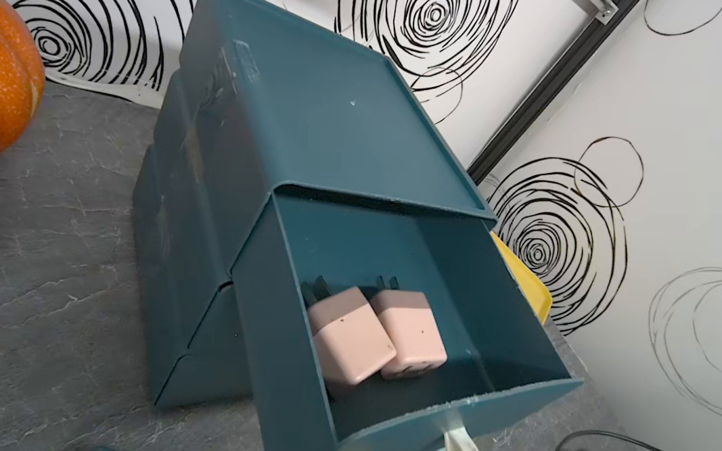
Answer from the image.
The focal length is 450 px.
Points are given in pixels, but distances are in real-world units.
How far is it from the point at <548, 303> over to the point at <197, 34>?
0.676 m
How far is it from the point at <118, 130> over to the point at <170, 437>?
0.323 m
How far is it from the point at <490, 328> over to the point at <58, 223>?
0.369 m
Camera-to-point at <118, 130> range?
0.510 m
Which is further off, the point at <490, 328> or the point at <548, 303>?
the point at <548, 303>
